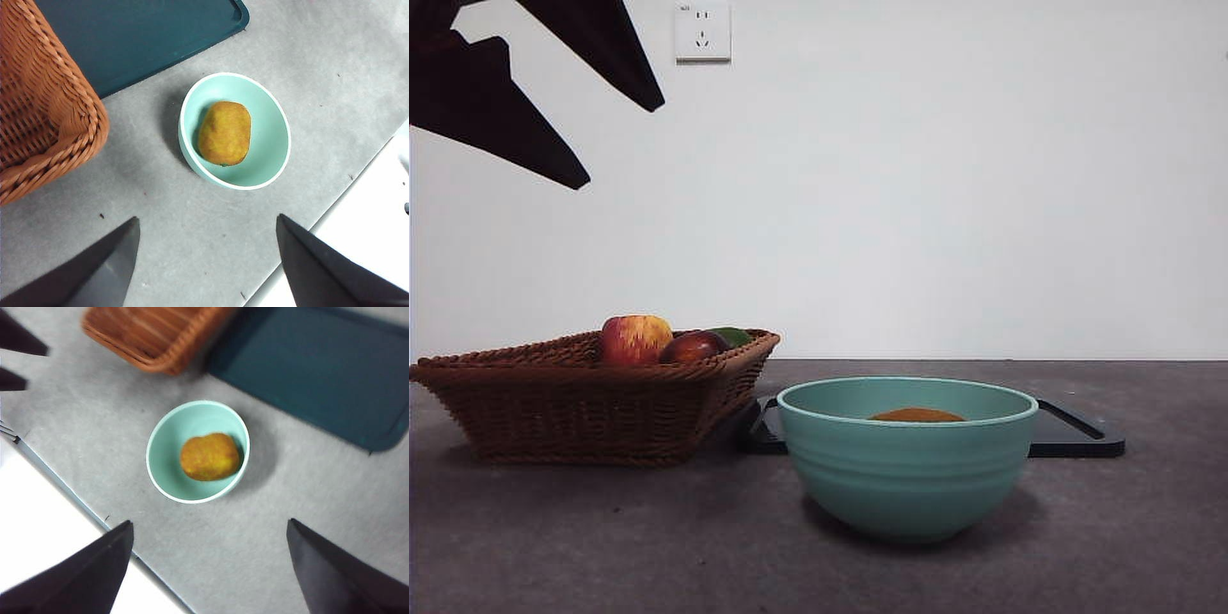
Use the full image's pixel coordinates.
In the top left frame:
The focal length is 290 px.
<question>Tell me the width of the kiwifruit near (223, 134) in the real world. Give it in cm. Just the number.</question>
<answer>5.4</answer>
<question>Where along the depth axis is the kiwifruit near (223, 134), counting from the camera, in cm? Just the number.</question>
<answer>28.6</answer>
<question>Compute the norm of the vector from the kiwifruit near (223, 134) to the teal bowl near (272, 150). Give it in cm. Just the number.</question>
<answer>6.2</answer>
